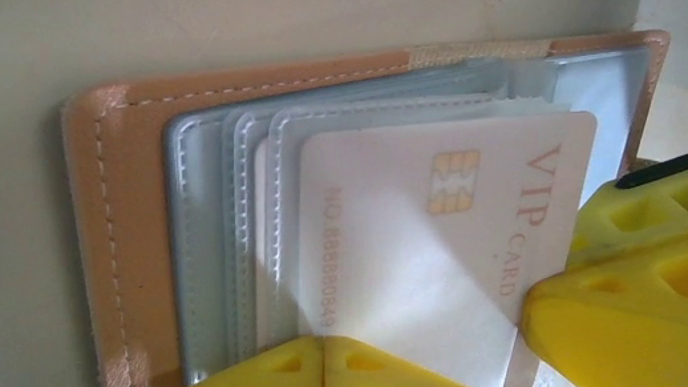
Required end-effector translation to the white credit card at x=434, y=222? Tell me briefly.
It's 0.019 metres to the right, 0.025 metres up and 0.007 metres forward.
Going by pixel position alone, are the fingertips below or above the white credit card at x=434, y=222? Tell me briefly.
In the picture, the fingertips are below the white credit card at x=434, y=222.
